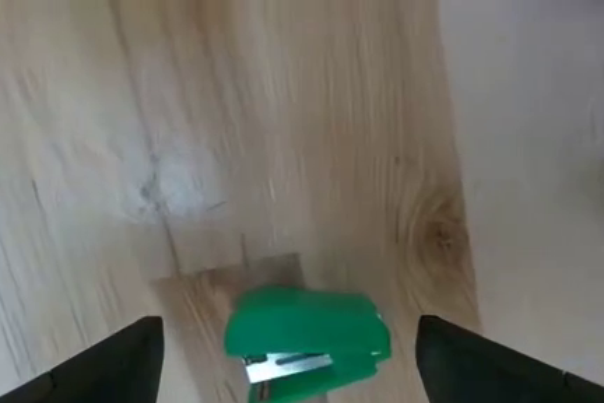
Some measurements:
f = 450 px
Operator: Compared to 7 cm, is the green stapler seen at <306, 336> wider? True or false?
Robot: False.
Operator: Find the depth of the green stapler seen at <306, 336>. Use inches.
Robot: 4.2
